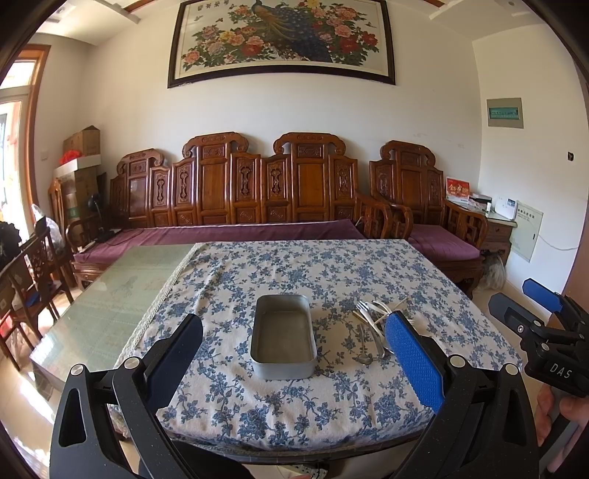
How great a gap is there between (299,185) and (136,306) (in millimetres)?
1311

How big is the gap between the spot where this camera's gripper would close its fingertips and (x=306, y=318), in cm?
43.4

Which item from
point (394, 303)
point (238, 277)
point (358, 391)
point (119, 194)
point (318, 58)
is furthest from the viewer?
point (119, 194)

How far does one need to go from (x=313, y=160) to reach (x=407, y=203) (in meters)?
0.811

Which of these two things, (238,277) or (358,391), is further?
(238,277)

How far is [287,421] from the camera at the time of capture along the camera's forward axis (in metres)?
0.298

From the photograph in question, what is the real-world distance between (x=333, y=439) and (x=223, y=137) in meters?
1.743

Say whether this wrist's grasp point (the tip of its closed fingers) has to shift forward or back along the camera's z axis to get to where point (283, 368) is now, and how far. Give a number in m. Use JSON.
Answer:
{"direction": "forward", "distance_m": 0.232}

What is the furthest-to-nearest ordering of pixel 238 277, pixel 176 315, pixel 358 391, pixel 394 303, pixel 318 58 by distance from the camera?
pixel 318 58
pixel 238 277
pixel 394 303
pixel 176 315
pixel 358 391

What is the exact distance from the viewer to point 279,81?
1.338 metres

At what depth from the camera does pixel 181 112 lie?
1378 mm

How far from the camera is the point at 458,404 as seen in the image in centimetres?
4.5

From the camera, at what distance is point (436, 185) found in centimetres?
157.9

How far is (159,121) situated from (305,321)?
6.115 ft

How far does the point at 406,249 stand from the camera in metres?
0.921

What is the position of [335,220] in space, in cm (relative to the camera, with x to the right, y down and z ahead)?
(30.5, -22.4, 163.2)

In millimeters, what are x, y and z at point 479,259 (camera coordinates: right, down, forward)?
(1220, 55, 1128)

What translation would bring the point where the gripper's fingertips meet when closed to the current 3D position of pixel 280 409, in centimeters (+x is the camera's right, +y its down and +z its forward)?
(-2.4, 23.8, 18.9)

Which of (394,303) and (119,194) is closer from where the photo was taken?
(394,303)

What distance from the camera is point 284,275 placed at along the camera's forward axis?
28.94 inches

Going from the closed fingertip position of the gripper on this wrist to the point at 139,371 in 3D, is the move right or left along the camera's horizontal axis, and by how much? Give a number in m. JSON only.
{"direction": "left", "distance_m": 0.058}

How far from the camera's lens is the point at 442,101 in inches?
53.55

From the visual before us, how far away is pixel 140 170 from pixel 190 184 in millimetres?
528

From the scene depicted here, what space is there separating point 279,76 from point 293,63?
0.478 ft

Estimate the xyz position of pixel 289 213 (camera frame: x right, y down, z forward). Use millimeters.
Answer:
(-36, -263, 1607)

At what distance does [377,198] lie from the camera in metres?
1.465

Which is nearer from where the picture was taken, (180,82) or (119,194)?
(180,82)
